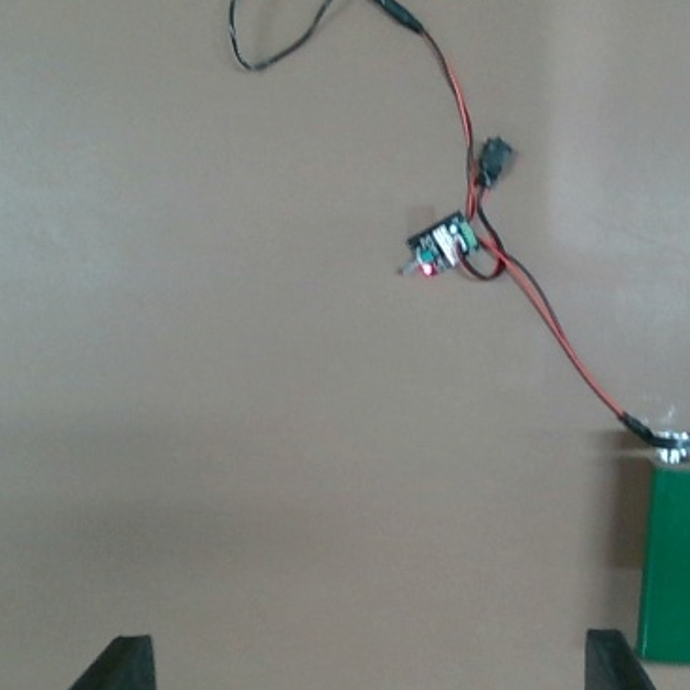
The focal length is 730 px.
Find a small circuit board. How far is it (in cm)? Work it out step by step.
Location: (438, 247)
Endpoints: (404, 267), (471, 230)
Apparent span = √((471 − 404)² + (267 − 230)²) = 77 px
Real span ≈ 6.2 cm
Depth = focal length × real span ÷ apparent span = 730 × 6.2 ÷ 77 = 58.8 cm
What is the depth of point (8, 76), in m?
0.574
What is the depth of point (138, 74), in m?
0.577
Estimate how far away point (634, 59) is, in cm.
58.9
